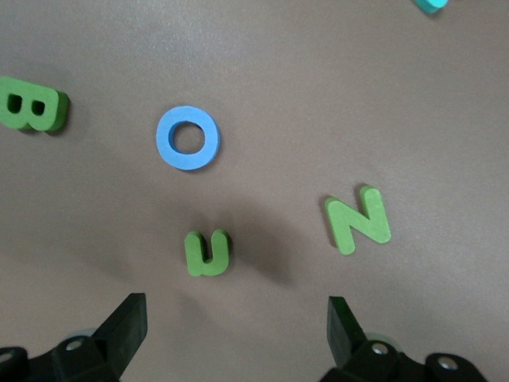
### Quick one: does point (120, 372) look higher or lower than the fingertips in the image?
Lower

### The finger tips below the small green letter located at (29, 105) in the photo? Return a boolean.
True

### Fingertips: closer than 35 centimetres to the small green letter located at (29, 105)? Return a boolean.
True

